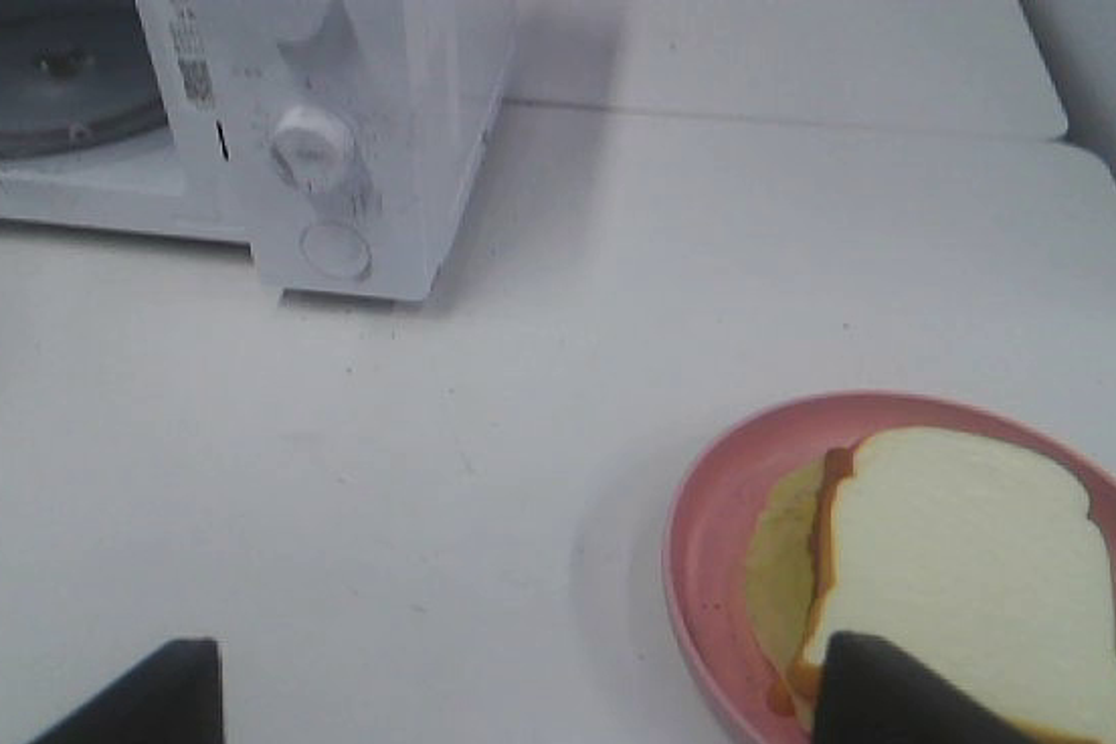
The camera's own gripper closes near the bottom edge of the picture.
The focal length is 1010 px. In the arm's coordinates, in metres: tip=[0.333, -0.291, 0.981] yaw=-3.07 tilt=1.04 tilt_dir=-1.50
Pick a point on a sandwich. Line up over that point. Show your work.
Sandwich: at (953, 577)
Where the gripper would land: below the image
Error right in the image ~ 0.162 m
Error up in the image ~ 0.139 m
Image right, in the arm's axes = (cos(yaw), sin(yaw)) = (cos(-3.07), sin(-3.07)) = (-0.997, -0.072)
Image up, in the arm's axes = (-sin(yaw), cos(yaw)) = (0.072, -0.997)
Move = error right * image right + error up * image up = 0.162 * (-0.997, -0.072) + 0.139 * (0.072, -0.997) = (-0.152, -0.150) m
Target = tip + move = (0.333, -0.291) + (-0.152, -0.150) = (0.181, -0.441) m
Distance to move = sqrt((-0.152)**2 + (-0.150)**2) = 0.214 m
Lined up before moving (within 0.02 m)? 0.214 >= 0.02, so no
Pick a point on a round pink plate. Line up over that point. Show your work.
Round pink plate: at (706, 548)
Where the gripper would land: below the image
Error right in the image ~ 0.086 m
Error up in the image ~ 0.180 m
Image right, in the arm's axes = (cos(yaw), sin(yaw)) = (cos(-3.07), sin(-3.07)) = (-0.997, -0.072)
Image up, in the arm's axes = (-sin(yaw), cos(yaw)) = (0.072, -0.997)
Move = error right * image right + error up * image up = 0.086 * (-0.997, -0.072) + 0.180 * (0.072, -0.997) = (-0.073, -0.186) m
Target = tip + move = (0.333, -0.291) + (-0.073, -0.186) = (0.260, -0.477) m
Distance to move = sqrt((-0.073)**2 + (-0.186)**2) = 0.200 m
Lined up before moving (within 0.02 m)? 0.200 >= 0.02, so no
